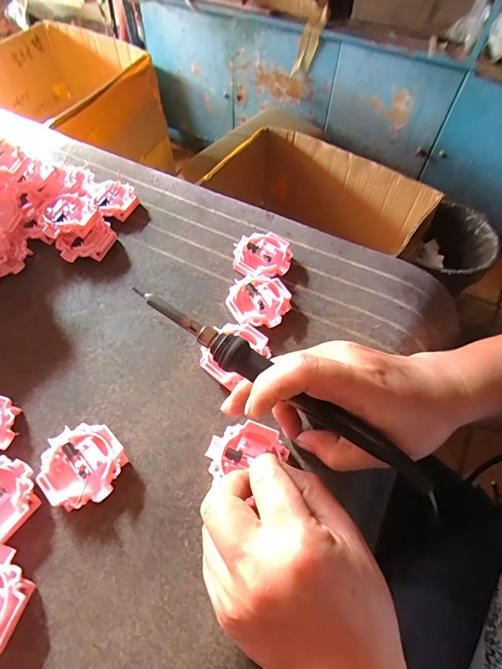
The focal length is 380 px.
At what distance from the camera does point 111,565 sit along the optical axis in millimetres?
231

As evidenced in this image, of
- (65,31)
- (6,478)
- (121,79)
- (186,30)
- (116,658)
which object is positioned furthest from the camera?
(186,30)

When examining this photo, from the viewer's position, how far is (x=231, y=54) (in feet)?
3.863

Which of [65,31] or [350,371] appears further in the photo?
[65,31]

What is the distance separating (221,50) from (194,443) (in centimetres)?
132.2

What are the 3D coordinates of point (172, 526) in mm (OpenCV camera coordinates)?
(-51, 124, 243)

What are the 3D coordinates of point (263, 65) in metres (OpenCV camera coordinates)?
(0.039, -0.804, 1.146)

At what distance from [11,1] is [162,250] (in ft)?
6.660

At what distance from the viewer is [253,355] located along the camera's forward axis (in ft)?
0.750

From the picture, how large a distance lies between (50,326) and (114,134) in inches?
33.36

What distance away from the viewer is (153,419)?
28.1cm

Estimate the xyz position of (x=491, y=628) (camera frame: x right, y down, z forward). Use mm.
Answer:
(153, 187, 240)

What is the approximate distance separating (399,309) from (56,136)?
45.6 cm

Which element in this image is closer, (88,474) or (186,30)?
(88,474)

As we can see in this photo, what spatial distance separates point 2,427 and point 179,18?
1379mm

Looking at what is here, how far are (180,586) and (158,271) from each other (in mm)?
254

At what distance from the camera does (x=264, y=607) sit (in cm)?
17.2

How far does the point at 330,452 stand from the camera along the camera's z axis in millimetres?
231

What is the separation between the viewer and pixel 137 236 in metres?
0.383

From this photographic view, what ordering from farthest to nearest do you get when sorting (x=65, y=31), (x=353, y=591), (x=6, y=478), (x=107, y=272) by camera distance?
1. (x=65, y=31)
2. (x=107, y=272)
3. (x=6, y=478)
4. (x=353, y=591)

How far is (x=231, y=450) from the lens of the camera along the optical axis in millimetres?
256

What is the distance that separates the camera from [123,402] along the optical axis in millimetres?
287

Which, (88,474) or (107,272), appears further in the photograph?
(107,272)
